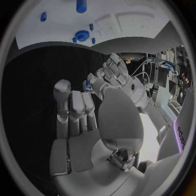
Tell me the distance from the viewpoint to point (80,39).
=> About 17.9 cm.
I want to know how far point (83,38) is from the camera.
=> About 17.7 cm.
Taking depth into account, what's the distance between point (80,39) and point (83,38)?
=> About 1.2 cm.
